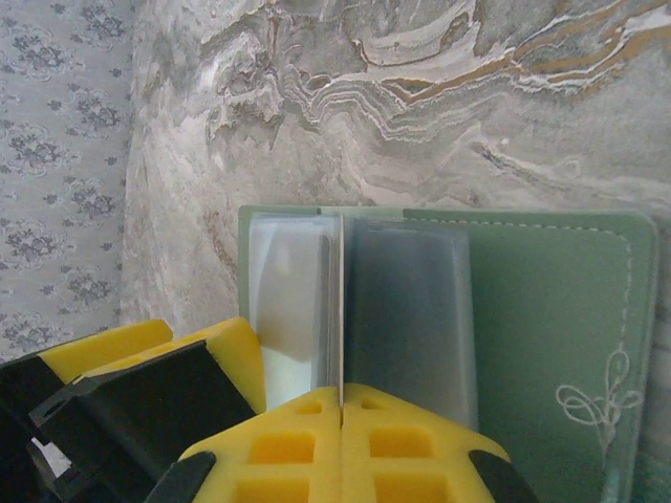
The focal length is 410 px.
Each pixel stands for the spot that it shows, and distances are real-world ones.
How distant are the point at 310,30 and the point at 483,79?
0.093 meters

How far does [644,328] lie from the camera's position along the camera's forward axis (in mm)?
70

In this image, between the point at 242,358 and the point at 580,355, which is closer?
the point at 580,355

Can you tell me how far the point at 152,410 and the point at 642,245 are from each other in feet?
0.413

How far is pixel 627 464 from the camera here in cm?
7.2

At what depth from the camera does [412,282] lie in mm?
104

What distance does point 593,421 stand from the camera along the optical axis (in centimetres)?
7.6

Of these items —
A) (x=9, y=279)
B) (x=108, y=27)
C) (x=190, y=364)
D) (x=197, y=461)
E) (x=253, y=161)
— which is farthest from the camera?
(x=108, y=27)

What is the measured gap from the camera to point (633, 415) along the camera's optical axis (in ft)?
0.235

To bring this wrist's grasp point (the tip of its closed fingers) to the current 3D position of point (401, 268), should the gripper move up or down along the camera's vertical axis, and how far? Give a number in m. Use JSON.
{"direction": "up", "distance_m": 0.031}

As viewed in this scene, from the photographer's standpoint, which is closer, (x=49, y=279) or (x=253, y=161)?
(x=253, y=161)

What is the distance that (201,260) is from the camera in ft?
0.872

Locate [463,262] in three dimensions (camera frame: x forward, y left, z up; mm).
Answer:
(95, -29, -2)

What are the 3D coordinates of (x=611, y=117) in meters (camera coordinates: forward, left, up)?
(0.077, -0.052, 0.025)

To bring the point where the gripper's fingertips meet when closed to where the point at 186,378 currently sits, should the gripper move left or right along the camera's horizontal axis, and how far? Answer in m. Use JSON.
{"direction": "left", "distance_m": 0.048}

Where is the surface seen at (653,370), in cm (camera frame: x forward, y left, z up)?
(7.0, -5.5, -2.1)

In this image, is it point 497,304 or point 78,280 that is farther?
point 78,280

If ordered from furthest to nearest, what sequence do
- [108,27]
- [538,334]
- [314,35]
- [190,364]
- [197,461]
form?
[108,27]
[314,35]
[190,364]
[538,334]
[197,461]

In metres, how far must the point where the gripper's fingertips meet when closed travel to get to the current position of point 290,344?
0.057

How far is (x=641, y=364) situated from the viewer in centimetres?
7.1

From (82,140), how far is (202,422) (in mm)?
527

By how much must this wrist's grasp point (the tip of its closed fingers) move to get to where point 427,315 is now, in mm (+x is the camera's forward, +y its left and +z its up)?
(7, -21, 20)

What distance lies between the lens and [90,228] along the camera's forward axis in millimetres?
539

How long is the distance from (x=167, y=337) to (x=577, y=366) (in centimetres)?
22.0

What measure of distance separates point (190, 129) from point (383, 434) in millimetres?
278

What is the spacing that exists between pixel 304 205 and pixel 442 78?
0.074 meters

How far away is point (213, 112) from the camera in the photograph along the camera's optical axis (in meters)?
0.256
